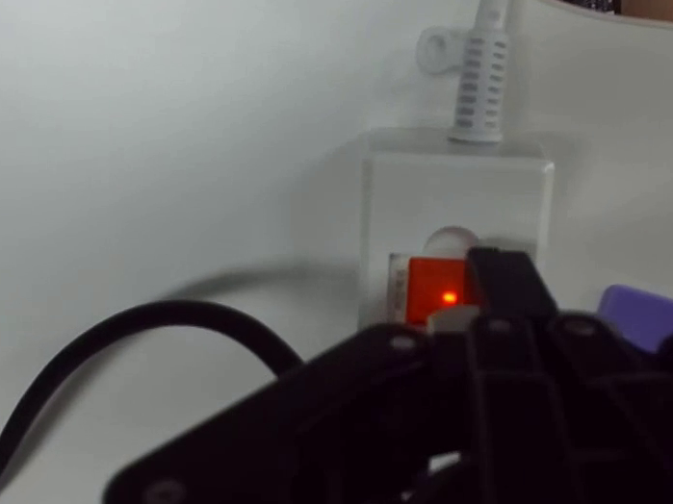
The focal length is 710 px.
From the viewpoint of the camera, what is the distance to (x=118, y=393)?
0.813 feet

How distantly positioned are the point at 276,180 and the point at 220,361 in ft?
0.216

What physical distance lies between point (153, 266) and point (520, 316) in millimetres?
136

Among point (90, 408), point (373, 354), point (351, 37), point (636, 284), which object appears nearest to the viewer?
point (373, 354)

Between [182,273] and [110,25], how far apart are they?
79 millimetres

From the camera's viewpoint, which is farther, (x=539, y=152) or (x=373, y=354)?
(x=539, y=152)

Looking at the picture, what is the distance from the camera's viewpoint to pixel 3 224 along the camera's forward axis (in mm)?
229

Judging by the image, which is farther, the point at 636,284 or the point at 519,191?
the point at 636,284

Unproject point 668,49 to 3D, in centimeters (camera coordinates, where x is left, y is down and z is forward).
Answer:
(-9.7, -5.9, 19.9)

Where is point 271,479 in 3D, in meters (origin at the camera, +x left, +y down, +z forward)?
(0.008, 0.029, 0.092)

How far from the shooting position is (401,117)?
0.690 ft

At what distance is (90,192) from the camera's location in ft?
0.735

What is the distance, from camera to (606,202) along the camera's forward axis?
0.708 ft

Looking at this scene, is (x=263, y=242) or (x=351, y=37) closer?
(x=351, y=37)

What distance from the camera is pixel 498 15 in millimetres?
185

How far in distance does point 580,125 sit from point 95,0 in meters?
0.147

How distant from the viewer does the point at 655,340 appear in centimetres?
23.0

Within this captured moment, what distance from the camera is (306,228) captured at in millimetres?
224

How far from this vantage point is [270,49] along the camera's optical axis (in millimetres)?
206

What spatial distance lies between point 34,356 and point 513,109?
177mm

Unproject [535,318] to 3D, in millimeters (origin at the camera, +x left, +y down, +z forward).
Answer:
(-38, 13, 133)

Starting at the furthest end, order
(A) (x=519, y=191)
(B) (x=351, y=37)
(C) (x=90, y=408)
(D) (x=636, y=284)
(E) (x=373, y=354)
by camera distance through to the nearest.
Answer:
(C) (x=90, y=408) → (D) (x=636, y=284) → (B) (x=351, y=37) → (A) (x=519, y=191) → (E) (x=373, y=354)

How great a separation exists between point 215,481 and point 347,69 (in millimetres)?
144
